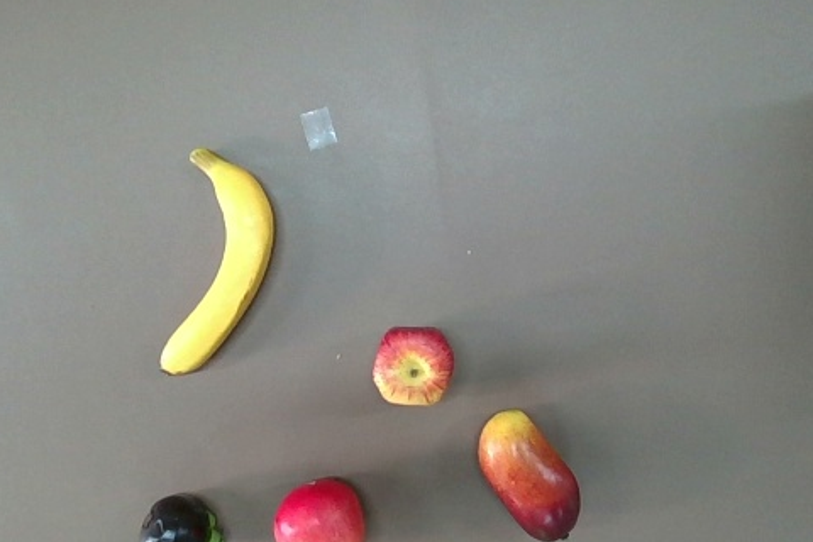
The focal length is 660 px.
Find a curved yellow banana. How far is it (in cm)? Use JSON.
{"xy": [202, 334], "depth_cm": 54.1}
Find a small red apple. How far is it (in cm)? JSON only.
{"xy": [412, 368], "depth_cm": 51.6}
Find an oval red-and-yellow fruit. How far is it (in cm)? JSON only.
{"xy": [525, 471], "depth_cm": 54.1}
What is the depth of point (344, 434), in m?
0.590
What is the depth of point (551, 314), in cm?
56.3
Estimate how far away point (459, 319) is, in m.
0.567
